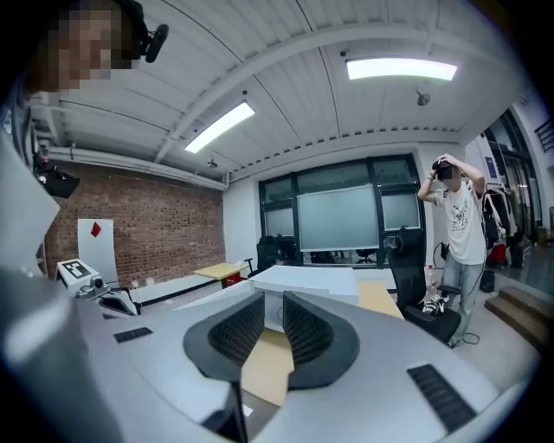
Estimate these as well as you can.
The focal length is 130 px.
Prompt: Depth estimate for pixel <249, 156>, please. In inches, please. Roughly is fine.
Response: approx. 102 in

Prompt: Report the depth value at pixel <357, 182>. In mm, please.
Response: approx. 2407 mm

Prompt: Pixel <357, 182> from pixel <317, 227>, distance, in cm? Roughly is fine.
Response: approx. 130 cm

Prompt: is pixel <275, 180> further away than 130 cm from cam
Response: yes

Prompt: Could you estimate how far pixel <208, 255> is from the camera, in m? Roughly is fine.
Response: approx. 3.02 m

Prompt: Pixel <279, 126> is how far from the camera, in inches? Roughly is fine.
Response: approx. 71 in

